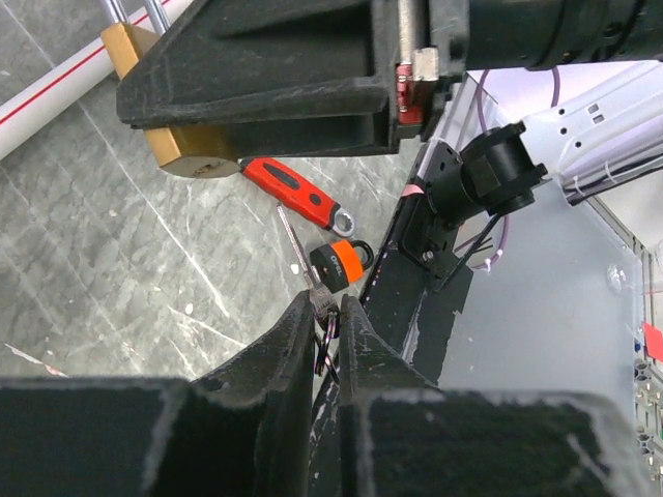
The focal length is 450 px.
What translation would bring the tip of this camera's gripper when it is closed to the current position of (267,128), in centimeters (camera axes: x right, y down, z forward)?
(-2.6, -6.9, 4.0)

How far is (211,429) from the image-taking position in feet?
0.146

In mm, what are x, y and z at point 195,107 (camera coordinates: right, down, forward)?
(-39, -40, 129)

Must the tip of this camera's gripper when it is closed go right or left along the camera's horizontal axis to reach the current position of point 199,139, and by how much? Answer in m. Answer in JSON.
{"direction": "left", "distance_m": 0.044}

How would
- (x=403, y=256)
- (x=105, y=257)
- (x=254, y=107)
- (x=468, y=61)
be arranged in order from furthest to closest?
(x=403, y=256)
(x=105, y=257)
(x=468, y=61)
(x=254, y=107)

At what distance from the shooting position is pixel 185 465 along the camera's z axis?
0.140ft

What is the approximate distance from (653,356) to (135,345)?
32.69 inches

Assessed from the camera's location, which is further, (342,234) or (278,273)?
(342,234)

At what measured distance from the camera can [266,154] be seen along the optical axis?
0.193 metres

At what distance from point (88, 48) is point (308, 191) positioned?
0.217 meters

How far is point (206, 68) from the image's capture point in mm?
130

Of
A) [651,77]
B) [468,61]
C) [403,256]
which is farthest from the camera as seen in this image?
[403,256]

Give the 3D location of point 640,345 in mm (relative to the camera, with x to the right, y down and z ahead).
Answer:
(535, 168, 745)

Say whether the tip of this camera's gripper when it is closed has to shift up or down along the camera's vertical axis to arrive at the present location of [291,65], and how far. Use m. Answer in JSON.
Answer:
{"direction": "up", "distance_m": 0.070}

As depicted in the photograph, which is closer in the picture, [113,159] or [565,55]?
[565,55]

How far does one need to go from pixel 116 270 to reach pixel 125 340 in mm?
53

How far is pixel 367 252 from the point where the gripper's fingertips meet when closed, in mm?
322

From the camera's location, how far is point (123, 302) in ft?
1.103

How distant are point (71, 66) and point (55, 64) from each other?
3.4 centimetres

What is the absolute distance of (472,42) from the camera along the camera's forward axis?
0.467 feet

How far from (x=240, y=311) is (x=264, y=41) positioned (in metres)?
0.285

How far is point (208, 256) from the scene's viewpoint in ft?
1.258

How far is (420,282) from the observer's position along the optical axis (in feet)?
1.648

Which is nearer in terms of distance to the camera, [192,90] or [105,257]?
[192,90]

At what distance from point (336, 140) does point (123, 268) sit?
23.1 cm

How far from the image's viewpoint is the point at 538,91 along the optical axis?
2.297 ft

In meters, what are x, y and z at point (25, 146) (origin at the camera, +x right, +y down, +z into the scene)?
(-0.226, -0.075, 0.337)
